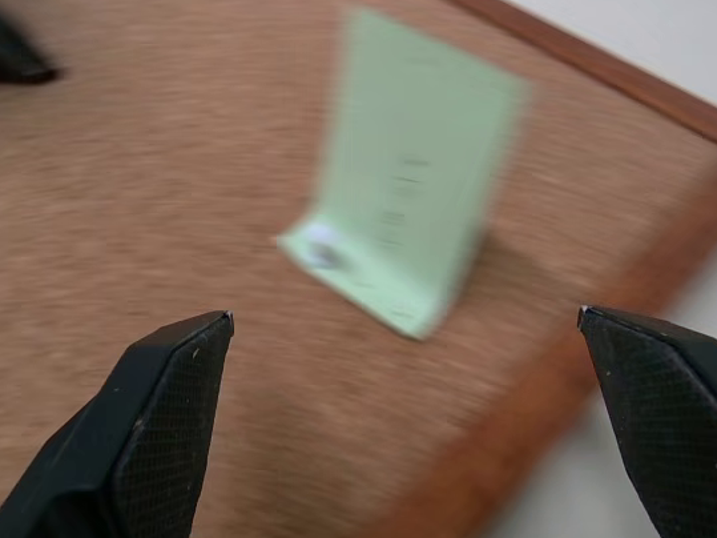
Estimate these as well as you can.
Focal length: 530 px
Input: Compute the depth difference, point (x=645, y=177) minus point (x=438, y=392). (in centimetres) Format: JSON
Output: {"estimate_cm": 5.1}
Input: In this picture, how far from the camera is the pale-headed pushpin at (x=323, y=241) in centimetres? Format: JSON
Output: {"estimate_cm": 16.0}
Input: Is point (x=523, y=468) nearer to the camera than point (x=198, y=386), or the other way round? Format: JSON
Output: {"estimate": "point (x=198, y=386)"}
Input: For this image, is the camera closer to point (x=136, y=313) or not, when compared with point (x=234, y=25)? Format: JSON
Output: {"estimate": true}
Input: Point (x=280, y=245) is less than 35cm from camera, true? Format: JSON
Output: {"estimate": true}
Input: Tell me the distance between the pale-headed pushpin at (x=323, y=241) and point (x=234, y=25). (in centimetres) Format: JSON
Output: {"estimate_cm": 12.8}
